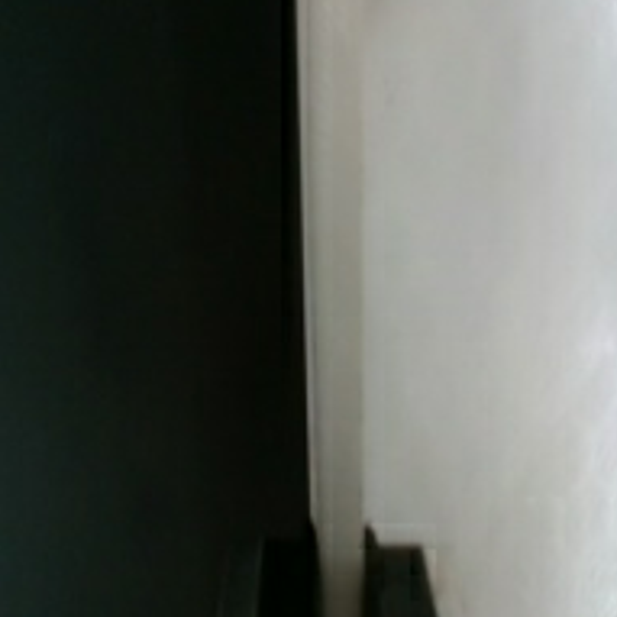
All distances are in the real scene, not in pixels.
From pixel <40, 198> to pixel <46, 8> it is 0.019 m.
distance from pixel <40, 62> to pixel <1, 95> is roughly 0.008 m
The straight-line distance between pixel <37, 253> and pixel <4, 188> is 0.008 m.
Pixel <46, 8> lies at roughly 0.089 m from the camera.
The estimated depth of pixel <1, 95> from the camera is 0.091 m.
